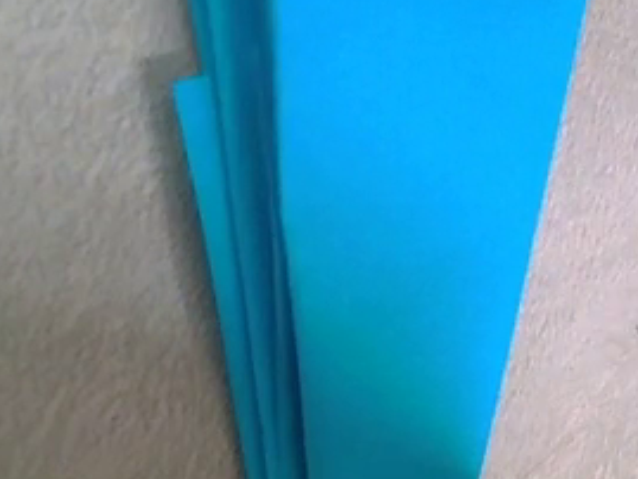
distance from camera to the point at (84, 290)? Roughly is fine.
The depth is 7 centimetres.
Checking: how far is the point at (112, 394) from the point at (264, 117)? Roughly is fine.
~2 centimetres
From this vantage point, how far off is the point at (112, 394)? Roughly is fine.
Around 7 centimetres.
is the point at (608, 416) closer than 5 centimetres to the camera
no
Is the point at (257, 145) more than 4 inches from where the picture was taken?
no
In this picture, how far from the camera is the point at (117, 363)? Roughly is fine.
Roughly 7 centimetres.
